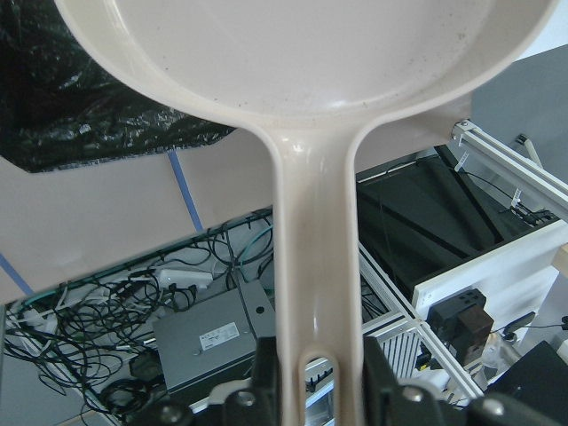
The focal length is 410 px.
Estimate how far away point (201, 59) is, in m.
0.21
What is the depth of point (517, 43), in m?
0.17
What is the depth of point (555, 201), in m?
0.66
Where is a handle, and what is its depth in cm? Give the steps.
Position in the image: (318, 287)
Edge pixels: (276, 279), (359, 276)
Size in pixels = √((359 - 276)² + (279 - 276)²) = 83 px
Real size ≈ 3.0 cm
Distance = focal length × real size / size in pixels = 410 × 3.0 / 83 = 14.8 cm
